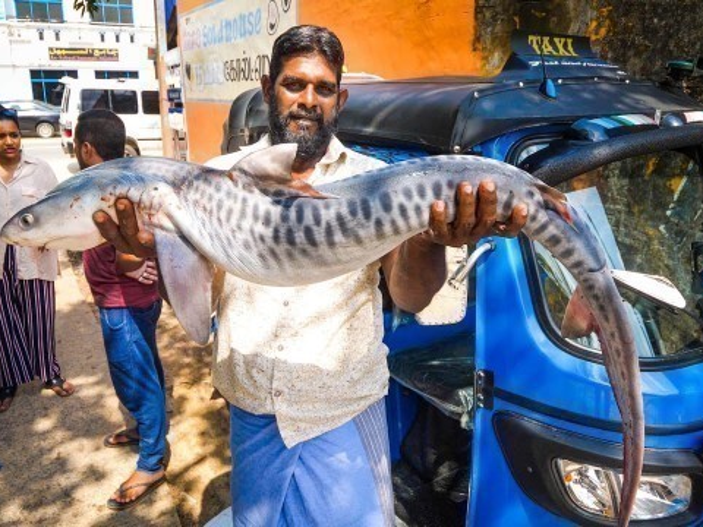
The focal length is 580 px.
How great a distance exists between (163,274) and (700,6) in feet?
14.0

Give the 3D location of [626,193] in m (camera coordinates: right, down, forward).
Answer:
(1.20, -0.30, 2.55)

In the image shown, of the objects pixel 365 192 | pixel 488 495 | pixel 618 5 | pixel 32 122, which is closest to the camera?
pixel 365 192

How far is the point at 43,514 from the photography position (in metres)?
3.54

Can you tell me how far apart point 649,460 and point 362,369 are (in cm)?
101

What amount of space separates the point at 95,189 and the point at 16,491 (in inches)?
114

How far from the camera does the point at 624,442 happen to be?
5.83 ft

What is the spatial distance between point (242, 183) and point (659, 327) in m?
1.69

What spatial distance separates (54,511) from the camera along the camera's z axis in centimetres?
357

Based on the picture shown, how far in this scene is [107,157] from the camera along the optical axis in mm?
3623

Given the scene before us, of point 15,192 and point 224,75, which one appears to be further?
point 224,75

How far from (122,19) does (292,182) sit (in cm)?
4188

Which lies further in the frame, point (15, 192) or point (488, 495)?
point (15, 192)

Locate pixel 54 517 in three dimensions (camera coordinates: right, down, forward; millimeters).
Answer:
(-1798, 1541, 3521)

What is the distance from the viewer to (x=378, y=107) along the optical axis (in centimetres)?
308

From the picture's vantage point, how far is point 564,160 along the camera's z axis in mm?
2100

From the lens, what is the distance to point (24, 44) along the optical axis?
35.2 m

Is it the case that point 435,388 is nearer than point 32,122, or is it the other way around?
point 435,388

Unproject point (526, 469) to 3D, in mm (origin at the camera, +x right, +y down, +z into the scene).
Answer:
(619, 728, 2058)

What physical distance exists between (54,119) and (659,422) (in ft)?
99.0

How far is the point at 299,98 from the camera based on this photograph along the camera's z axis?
2.14 metres

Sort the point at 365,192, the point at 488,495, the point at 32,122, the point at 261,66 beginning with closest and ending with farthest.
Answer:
the point at 365,192, the point at 488,495, the point at 261,66, the point at 32,122

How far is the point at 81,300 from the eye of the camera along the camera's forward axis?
24.2 ft
